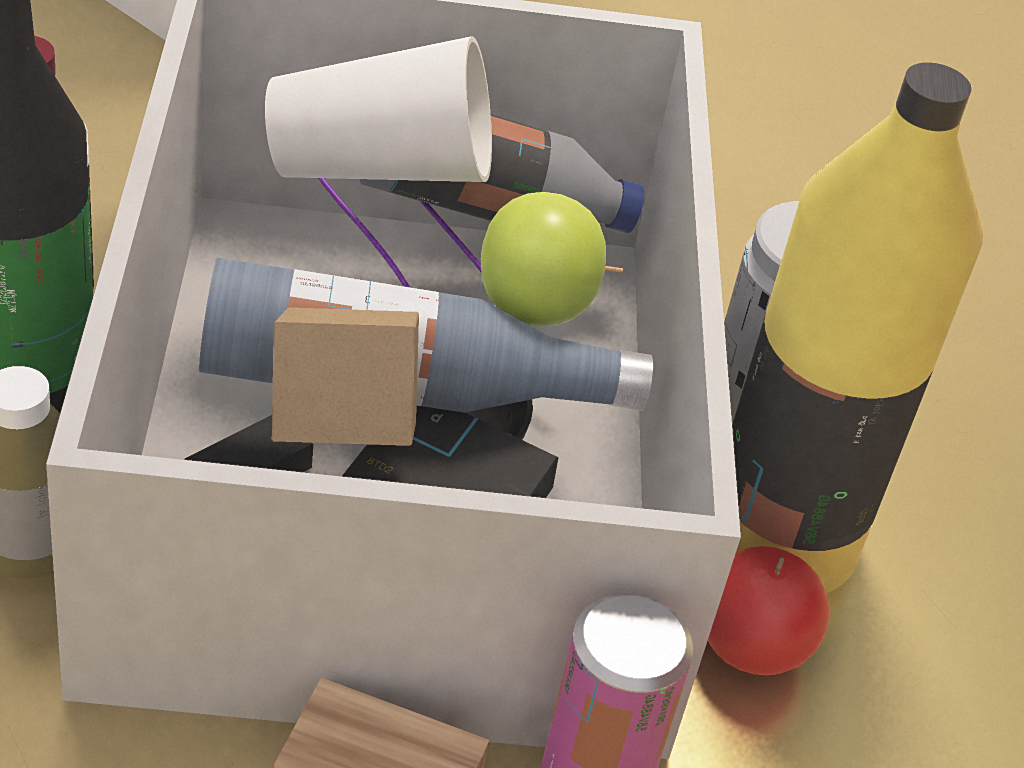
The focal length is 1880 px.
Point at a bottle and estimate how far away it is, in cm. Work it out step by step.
Position in the image: (856, 328)
Edge pixels: (774, 285), (940, 350)
Size in the image = √((940 - 774)² + (350 - 285)²) = 178 px
Actual size ≈ 8.6 cm
Depth = focal length × actual size / size in the image = 1880 × 8.6 / 178 = 90.8 cm
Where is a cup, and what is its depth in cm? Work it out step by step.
Position in the image: (385, 117)
Edge pixels: (266, 130), (489, 107)
Size in the image = √((489 - 266)² + (130 - 107)²) = 224 px
Actual size ≈ 12.8 cm
Depth = focal length × actual size / size in the image = 1880 × 12.8 / 224 = 107.4 cm
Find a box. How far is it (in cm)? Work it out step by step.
Position in the image: (345, 376)
Edge pixels: (273, 374), (416, 378)
Size in the image = √((416 - 273)² + (378 - 374)²) = 143 px
Actual size ≈ 6.7 cm
Depth = focal length × actual size / size in the image = 1880 × 6.7 / 143 = 88.1 cm
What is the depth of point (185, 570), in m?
0.846
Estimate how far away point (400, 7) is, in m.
1.092
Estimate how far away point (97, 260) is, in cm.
114.5
